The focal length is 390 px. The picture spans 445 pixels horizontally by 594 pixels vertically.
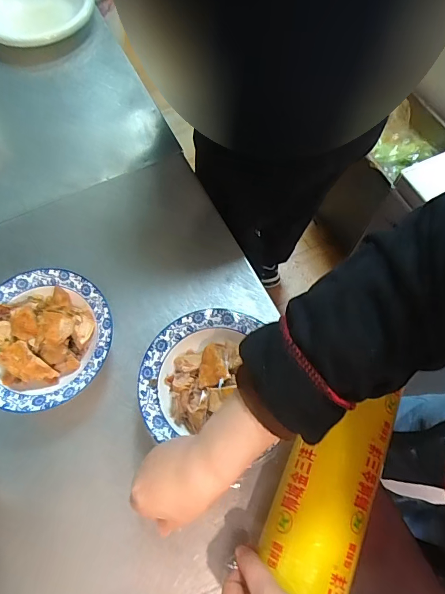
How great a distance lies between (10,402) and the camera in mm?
423

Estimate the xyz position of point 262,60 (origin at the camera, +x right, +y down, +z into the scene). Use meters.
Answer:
(0.045, -0.277, 0.462)

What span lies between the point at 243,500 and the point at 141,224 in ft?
1.276

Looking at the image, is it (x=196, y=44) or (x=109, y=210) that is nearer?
(x=196, y=44)

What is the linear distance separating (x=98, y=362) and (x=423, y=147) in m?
1.047

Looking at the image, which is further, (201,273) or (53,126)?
(53,126)

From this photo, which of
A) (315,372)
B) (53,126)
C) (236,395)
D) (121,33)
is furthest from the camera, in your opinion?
(121,33)

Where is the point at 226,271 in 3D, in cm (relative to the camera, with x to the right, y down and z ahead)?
(0.3, -3.5, 54.3)

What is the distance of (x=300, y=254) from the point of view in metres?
1.378

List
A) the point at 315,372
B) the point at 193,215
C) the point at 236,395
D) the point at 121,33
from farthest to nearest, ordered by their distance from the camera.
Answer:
the point at 121,33
the point at 193,215
the point at 236,395
the point at 315,372

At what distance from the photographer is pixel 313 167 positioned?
28.62 inches

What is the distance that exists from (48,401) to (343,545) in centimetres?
32.3

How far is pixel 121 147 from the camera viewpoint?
61.9cm

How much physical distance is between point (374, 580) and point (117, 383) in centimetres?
34.5

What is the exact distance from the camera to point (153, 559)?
41.4cm

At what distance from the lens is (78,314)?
0.472m

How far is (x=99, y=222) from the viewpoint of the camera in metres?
0.575

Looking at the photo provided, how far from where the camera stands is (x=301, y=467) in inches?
15.31

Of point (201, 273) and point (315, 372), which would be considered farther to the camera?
point (201, 273)

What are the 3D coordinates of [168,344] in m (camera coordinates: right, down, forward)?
(-0.065, 0.056, 0.462)

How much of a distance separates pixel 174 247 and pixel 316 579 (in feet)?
1.354

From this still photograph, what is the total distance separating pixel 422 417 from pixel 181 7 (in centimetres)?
68.1

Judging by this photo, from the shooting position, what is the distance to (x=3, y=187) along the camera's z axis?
620mm
